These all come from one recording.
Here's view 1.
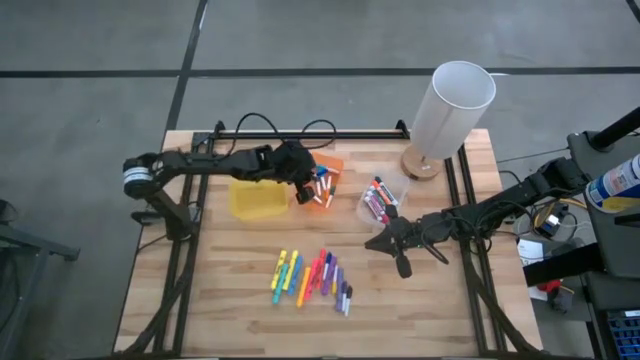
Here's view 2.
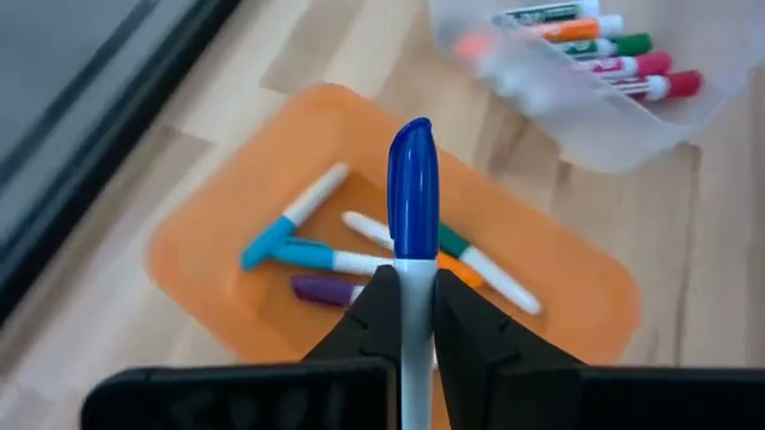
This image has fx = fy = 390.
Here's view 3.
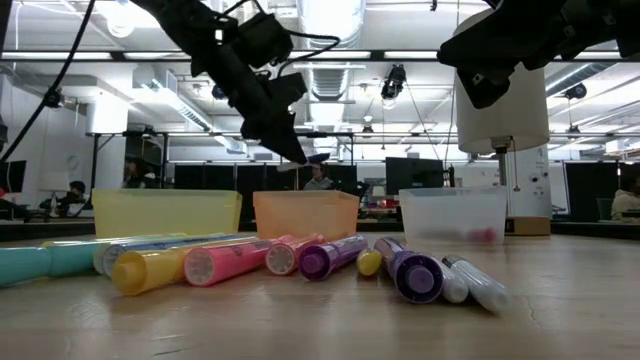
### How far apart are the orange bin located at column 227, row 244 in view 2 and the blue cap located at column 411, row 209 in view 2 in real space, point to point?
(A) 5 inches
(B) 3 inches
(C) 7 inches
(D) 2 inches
C

